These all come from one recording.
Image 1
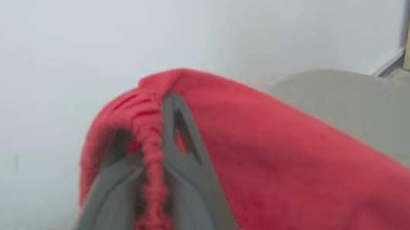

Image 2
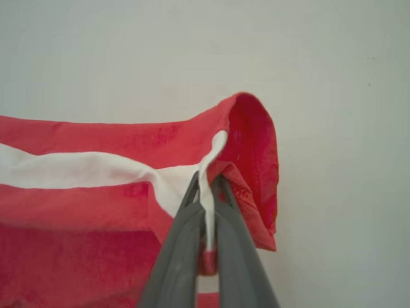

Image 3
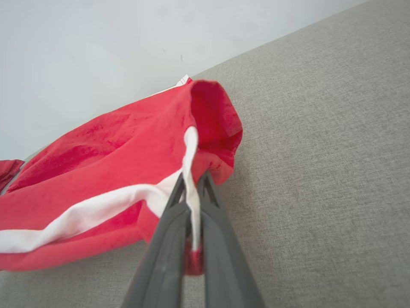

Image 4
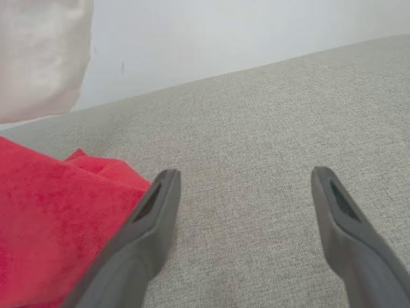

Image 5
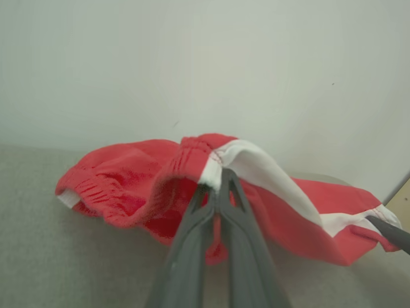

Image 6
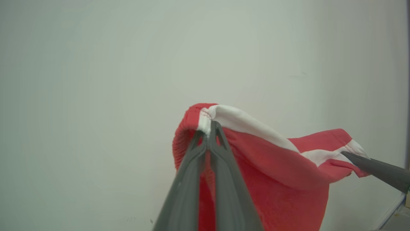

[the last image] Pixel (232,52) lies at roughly 17.8 inches from the camera.
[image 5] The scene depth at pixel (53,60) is 14.0 inches.
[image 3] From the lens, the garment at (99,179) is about 6.2 inches away.
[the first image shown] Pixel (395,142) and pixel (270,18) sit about 13.1 inches from each other.
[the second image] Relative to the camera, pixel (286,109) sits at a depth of 7.7 inches.
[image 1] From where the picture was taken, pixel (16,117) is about 16.0 inches away.
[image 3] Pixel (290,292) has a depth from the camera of 4.6 inches.
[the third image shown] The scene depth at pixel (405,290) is 3.8 inches.
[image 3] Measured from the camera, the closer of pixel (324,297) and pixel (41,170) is pixel (324,297).
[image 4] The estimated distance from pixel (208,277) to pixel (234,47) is 17.9 inches.
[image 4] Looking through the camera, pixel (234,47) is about 22.1 inches away.
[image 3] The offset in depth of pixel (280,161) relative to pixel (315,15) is -10.7 inches.
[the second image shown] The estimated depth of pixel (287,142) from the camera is 8.3 inches.
